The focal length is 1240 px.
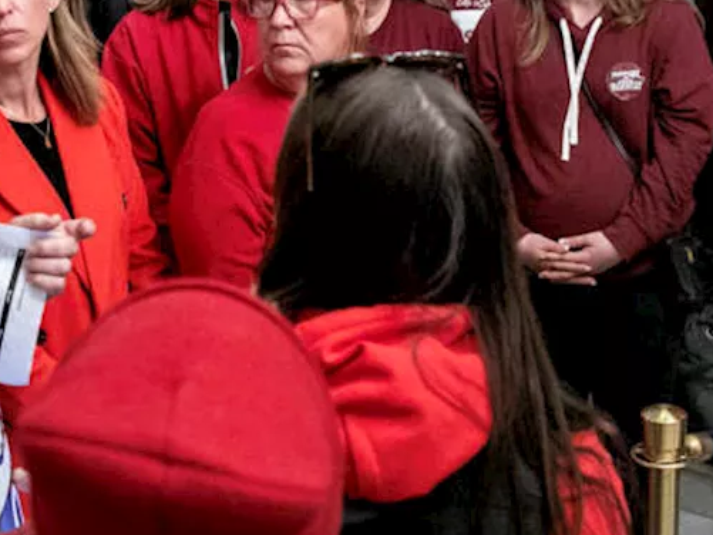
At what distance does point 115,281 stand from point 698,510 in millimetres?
2266

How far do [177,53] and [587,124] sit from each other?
1.12 metres

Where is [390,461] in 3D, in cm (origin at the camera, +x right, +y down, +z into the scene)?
(3, 19, 119)

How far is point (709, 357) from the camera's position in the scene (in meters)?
4.29

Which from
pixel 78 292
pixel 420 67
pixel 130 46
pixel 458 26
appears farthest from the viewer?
pixel 458 26

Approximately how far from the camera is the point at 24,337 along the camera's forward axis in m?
2.16

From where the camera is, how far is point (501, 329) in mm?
1304

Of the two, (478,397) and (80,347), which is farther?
(478,397)

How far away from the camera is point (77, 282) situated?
253cm

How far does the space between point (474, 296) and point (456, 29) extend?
100 inches

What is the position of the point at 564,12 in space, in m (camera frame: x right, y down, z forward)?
(0.58, -0.71, 3.38)

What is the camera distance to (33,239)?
83.5 inches

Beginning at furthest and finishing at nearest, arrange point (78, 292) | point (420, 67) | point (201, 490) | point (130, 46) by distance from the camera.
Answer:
point (130, 46), point (78, 292), point (420, 67), point (201, 490)

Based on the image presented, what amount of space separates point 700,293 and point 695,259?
0.77ft

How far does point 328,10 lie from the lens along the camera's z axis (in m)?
2.80

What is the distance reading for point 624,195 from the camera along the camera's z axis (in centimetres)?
337

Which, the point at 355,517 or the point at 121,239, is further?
the point at 121,239

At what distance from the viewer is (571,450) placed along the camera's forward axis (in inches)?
51.3

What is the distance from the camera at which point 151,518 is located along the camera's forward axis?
2.70ft

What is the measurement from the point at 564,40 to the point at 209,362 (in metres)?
2.67

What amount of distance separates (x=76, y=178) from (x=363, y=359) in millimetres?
1524

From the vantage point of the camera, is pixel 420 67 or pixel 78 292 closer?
pixel 420 67

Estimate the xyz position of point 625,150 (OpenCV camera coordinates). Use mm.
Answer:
(746, -325, 3387)
